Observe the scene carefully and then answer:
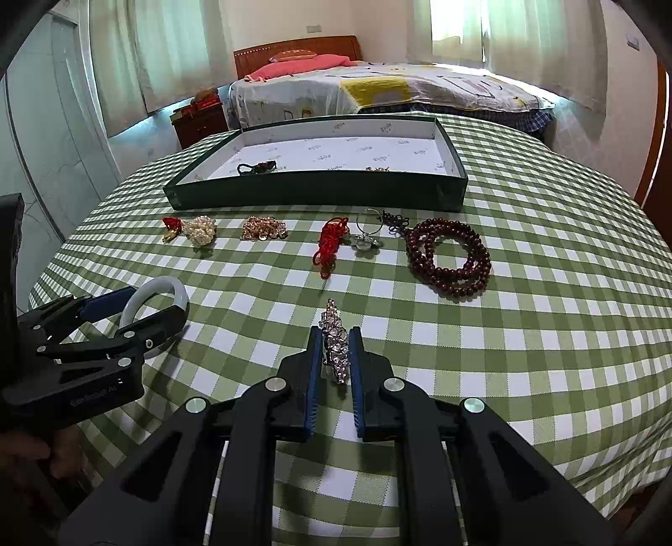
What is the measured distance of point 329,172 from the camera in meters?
0.21

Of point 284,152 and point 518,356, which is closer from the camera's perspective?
point 518,356

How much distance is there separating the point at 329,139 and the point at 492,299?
0.34m

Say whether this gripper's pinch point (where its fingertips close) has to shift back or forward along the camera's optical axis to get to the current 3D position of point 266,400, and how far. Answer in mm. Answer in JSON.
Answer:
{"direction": "back", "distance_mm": 60}

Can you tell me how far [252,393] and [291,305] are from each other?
9.2cm

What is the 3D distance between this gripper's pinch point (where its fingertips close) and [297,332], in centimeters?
3.0

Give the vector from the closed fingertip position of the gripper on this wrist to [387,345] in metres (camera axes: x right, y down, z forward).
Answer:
(0.027, 0.004, 0.007)

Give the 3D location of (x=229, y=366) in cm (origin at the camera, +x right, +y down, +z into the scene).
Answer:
(-6.2, 5.5, 13.5)

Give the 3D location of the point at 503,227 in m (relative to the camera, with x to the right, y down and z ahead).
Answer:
(0.148, -0.039, 0.192)

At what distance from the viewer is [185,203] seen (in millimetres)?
267

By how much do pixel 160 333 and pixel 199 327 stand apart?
3.2cm

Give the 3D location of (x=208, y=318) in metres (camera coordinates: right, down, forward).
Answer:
(-0.087, 0.032, 0.160)

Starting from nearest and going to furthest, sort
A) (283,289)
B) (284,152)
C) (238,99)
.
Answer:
(283,289)
(284,152)
(238,99)

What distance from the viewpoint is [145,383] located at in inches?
4.97

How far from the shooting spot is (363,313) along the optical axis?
6.00 inches

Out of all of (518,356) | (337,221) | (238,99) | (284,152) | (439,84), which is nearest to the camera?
(518,356)

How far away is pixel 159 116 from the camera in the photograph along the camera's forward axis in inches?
67.22

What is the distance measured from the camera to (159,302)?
6.92 inches

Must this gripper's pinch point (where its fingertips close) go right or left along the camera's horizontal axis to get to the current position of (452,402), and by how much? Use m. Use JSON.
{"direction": "right", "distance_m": 0.057}

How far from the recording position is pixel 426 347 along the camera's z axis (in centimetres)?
13.2

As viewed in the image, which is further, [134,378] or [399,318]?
[399,318]

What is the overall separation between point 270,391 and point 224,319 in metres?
0.10

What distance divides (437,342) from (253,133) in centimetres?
43.4

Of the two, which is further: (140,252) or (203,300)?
(140,252)

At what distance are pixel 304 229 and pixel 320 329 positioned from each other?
11.8 centimetres

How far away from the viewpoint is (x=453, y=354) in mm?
126

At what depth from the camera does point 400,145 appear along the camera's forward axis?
1.074 ft
